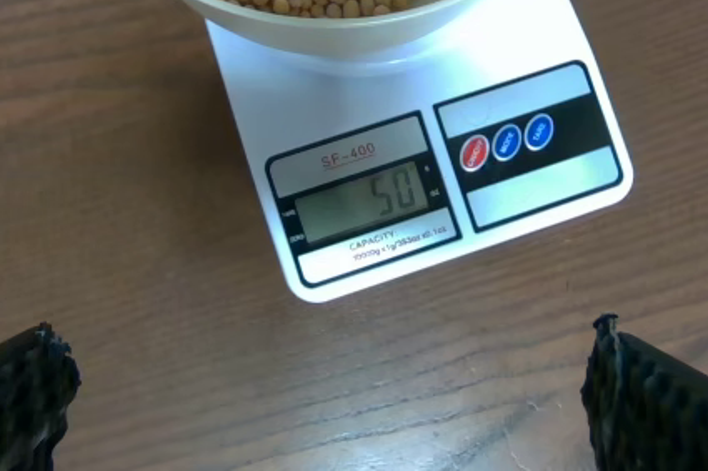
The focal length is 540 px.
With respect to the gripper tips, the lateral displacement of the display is 2.1 cm to the right.
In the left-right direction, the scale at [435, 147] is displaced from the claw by 4.4 cm to the right.
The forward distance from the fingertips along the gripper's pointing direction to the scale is 13.4 cm.
